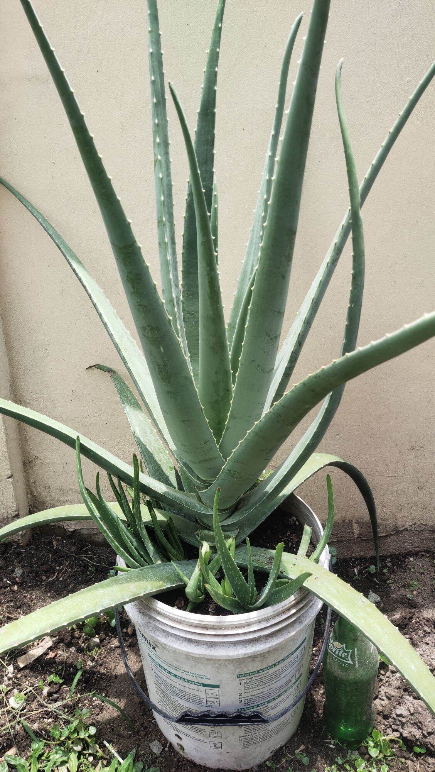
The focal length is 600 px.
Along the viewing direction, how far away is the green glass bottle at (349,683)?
Its depth is about 87.0 cm.
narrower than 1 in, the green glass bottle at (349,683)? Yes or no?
no
